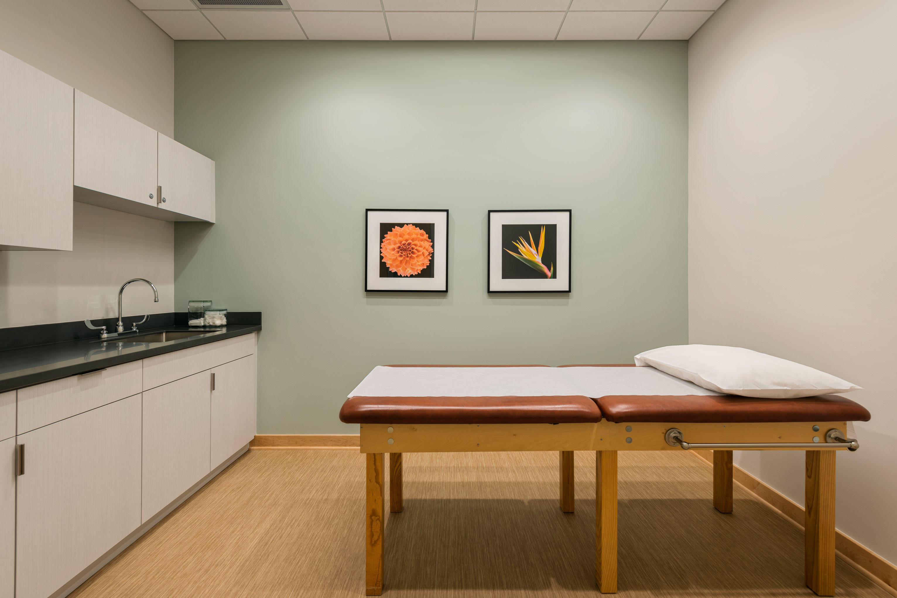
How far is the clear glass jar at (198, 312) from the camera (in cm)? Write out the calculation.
Opposite edges: (200, 300), (200, 326)
Physical size ≈ 18.1 cm
Size in the image = 326 − 300 = 26 px
Focal length ≈ 400 px
Depth = focal length × physical size / size in the image = 400 × 18.1 / 26 = 278.5 cm
